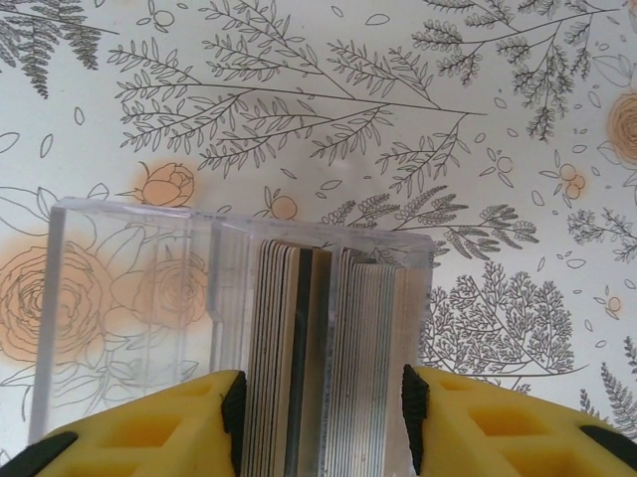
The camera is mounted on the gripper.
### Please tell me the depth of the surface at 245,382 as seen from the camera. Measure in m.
0.091

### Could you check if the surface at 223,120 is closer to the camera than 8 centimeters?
No

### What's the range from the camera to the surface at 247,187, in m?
0.154

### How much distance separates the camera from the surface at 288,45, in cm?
15.9

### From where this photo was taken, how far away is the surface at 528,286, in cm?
18.4

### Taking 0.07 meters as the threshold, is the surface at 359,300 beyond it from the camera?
Yes

